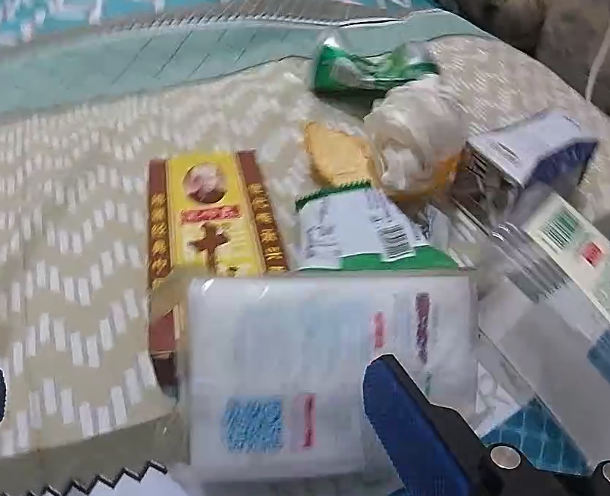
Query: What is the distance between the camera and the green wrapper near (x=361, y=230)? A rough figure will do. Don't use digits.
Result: Eight inches
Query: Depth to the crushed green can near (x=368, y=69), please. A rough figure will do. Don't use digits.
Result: Twelve inches
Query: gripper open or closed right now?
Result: open, jaws wide apart
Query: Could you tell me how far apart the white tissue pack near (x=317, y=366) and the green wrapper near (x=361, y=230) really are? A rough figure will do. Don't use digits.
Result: Three inches
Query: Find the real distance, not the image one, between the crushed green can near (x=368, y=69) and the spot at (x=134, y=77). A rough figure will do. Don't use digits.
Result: Eight inches
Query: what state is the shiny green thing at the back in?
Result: It's crushed and crumpled.
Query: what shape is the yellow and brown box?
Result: long, narrow rectangle
